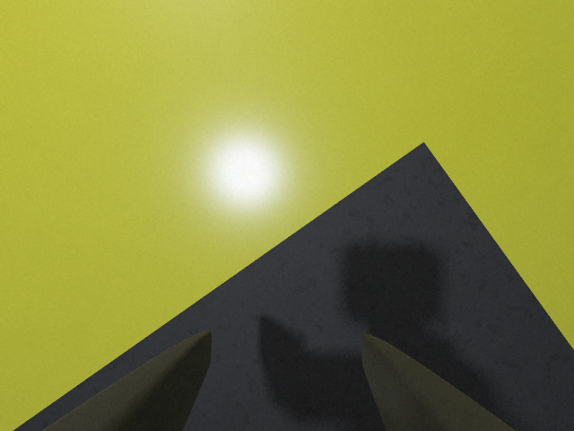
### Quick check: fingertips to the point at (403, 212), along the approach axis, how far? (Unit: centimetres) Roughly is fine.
~7 cm

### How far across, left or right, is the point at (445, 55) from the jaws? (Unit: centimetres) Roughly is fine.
right 10 cm

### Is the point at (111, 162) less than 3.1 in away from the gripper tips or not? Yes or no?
no

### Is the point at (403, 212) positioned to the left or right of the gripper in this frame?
right

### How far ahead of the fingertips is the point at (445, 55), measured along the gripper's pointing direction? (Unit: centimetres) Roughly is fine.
~7 cm

